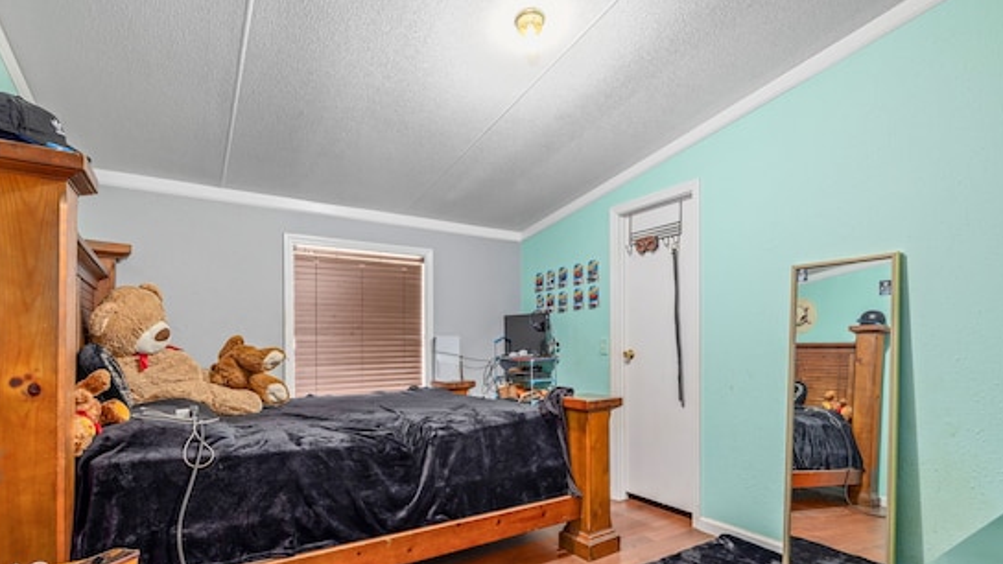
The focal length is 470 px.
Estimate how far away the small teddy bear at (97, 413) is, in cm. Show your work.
Edge pixels: (81, 379), (81, 455)
Physical size ≈ 23.8 cm
Size in the image = 455 - 379 = 76 px
Depth = focal length × physical size / size in the image = 470 × 23.8 / 76 = 147.2 cm
